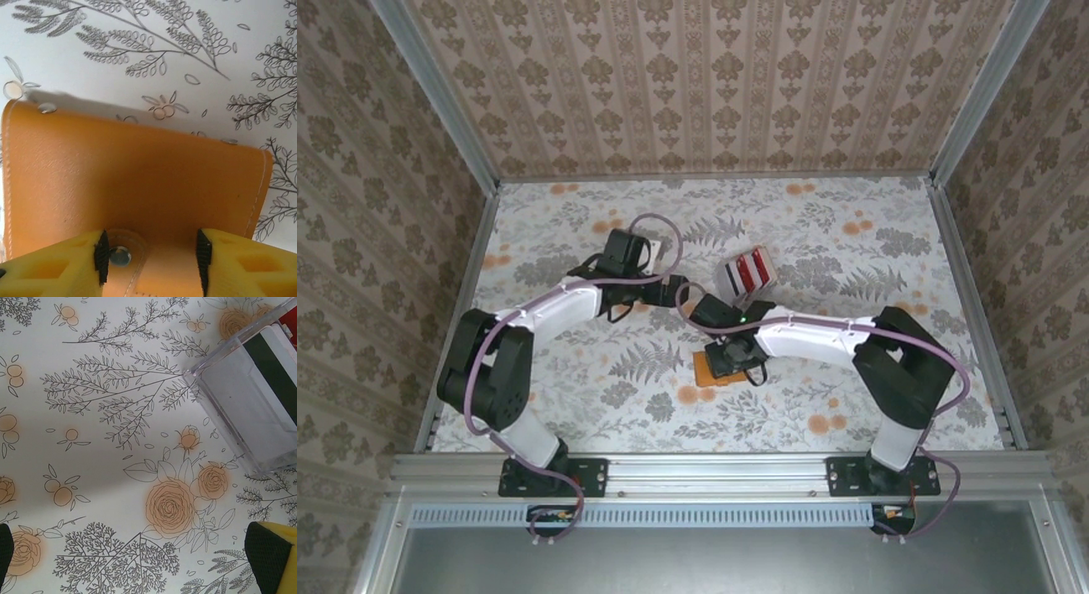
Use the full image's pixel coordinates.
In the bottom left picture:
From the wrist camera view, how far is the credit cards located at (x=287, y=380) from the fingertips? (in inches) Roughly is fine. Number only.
6
